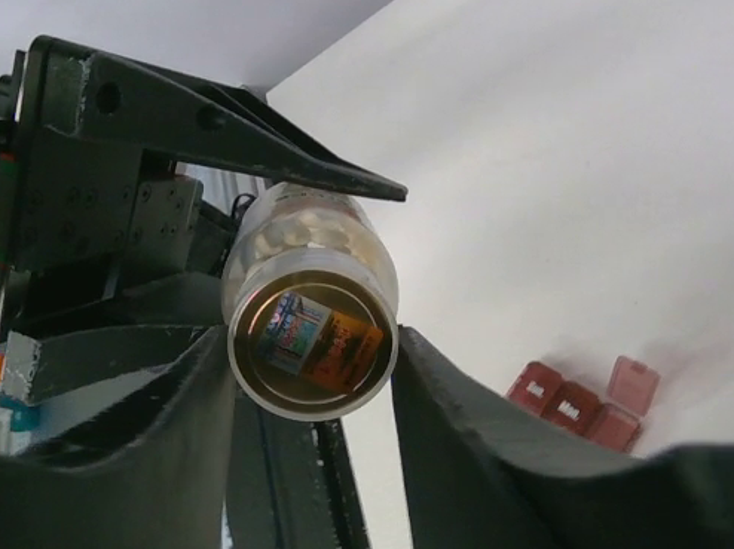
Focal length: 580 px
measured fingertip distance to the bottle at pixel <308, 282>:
0.025 metres
